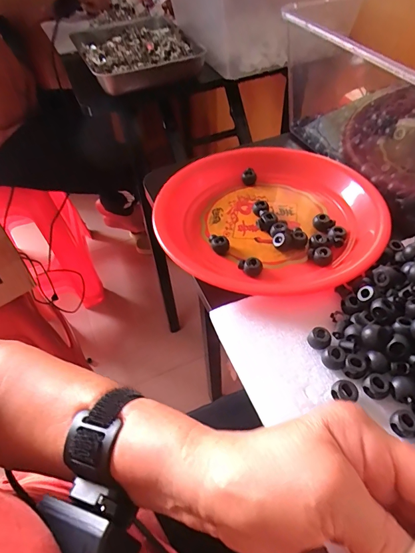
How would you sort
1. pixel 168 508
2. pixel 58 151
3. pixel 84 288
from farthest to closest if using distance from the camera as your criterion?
pixel 84 288
pixel 58 151
pixel 168 508

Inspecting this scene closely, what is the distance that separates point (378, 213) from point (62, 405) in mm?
316

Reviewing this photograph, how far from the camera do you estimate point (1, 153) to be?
31.14 inches

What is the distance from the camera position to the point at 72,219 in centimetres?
130.0

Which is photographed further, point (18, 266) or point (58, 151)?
point (58, 151)

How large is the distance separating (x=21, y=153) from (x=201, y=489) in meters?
0.833

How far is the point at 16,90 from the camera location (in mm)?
724

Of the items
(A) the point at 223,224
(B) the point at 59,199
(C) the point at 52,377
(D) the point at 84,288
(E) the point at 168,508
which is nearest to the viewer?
(E) the point at 168,508

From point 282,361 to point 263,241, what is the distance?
13.7 cm

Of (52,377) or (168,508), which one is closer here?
(168,508)

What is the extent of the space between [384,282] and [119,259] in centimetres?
122.5

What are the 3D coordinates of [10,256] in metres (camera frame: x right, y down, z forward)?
(-0.359, -0.036, 0.681)

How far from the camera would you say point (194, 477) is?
187 mm

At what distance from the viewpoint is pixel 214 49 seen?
66.3 cm

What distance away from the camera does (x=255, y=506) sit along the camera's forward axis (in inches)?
6.49

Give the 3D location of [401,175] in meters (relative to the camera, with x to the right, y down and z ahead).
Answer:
(0.223, -0.116, 0.429)

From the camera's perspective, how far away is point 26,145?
2.595 ft

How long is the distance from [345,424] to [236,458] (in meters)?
0.055

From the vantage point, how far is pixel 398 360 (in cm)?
26.7

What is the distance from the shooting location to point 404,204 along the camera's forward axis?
0.378 metres

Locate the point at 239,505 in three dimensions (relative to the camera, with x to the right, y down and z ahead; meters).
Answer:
(0.015, 0.103, 0.168)

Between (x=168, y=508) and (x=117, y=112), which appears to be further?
(x=117, y=112)

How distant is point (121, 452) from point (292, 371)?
135 millimetres
